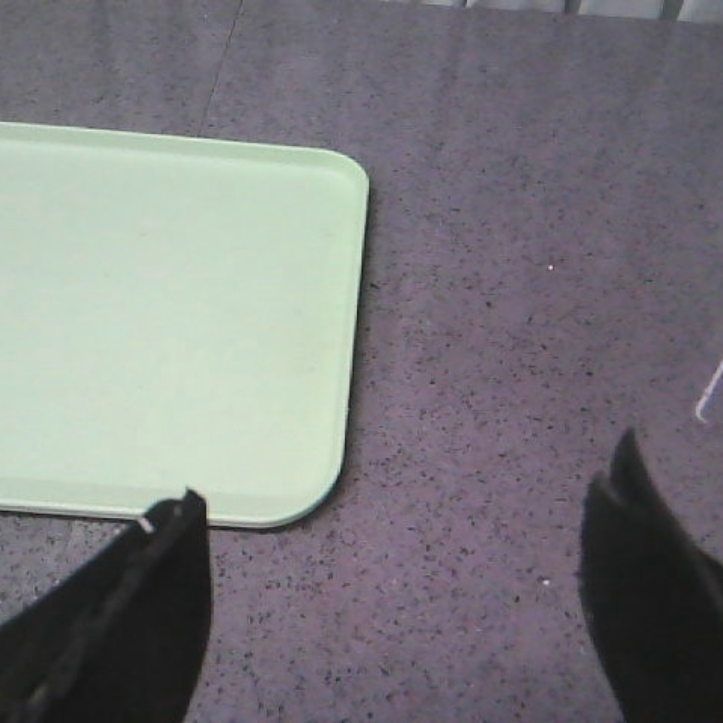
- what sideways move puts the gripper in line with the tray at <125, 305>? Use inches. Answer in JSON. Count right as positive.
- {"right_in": -5.3}
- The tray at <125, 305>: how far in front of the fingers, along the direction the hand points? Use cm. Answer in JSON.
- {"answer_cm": 27.4}
